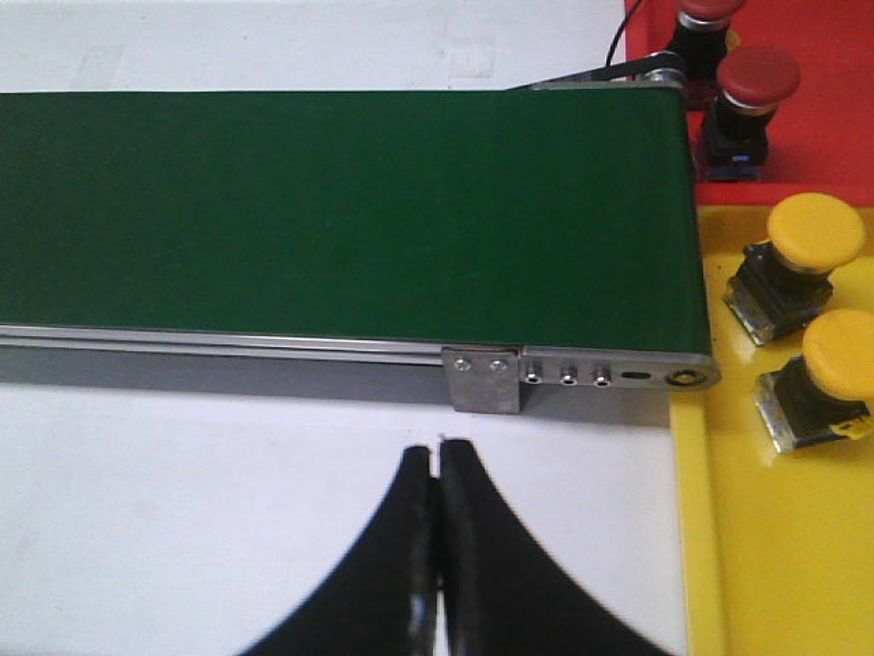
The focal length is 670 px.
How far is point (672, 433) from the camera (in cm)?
30.1
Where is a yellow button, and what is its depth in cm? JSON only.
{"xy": [839, 338], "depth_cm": 25.9}
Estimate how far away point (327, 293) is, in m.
0.30
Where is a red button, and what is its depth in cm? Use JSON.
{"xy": [759, 75], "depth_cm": 32.6}
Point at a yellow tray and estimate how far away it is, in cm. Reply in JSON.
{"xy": [779, 526], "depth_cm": 29.9}
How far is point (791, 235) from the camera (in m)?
0.28
